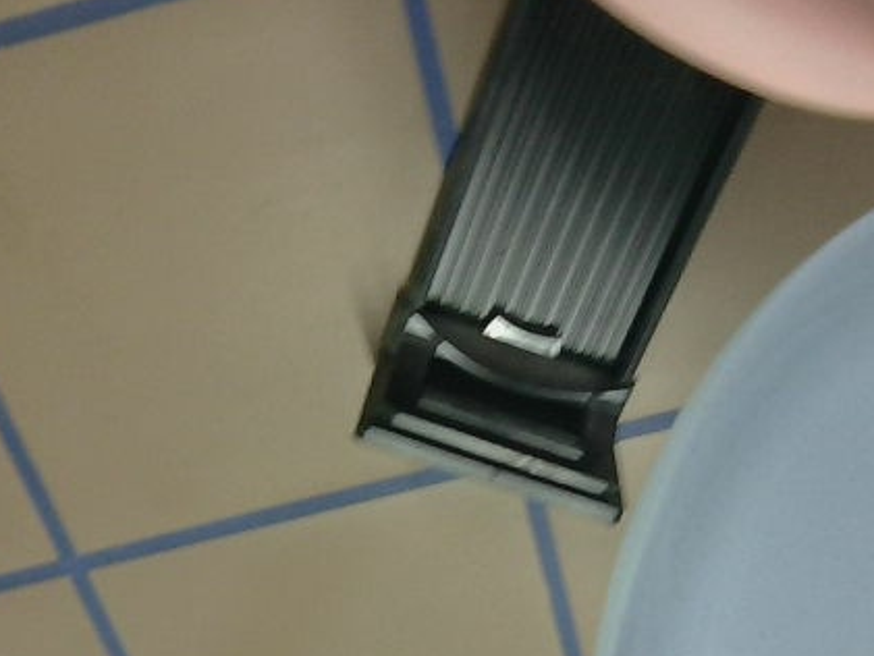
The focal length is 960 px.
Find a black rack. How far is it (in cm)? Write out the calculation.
Position in the image: (561, 312)
Edge pixels: (439, 191), (681, 273)
Span in pixels = sqrt((681 - 439)^2 + (273 - 191)^2) = 256 px
Real span: about 10.8 cm
Distance = focal length * real span / span in pixels = 960 * 10.8 / 256 = 40.5 cm
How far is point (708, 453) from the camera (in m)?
0.171
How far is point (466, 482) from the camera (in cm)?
47.0
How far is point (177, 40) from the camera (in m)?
0.383
